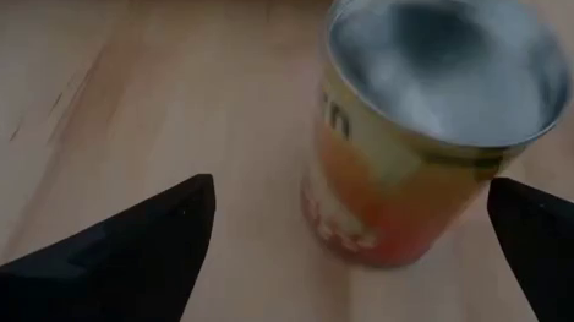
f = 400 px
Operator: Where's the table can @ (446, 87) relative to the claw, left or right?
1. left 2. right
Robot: 2. right
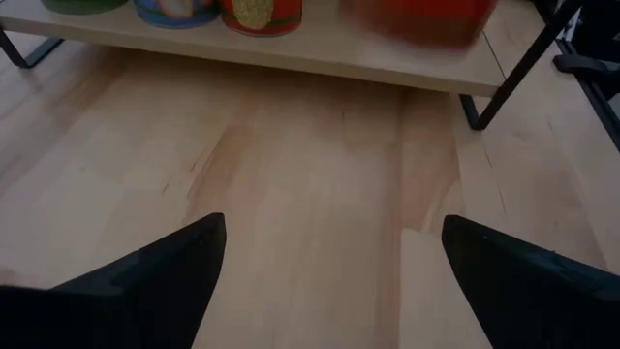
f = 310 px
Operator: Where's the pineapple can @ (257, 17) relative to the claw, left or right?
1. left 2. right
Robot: 1. left
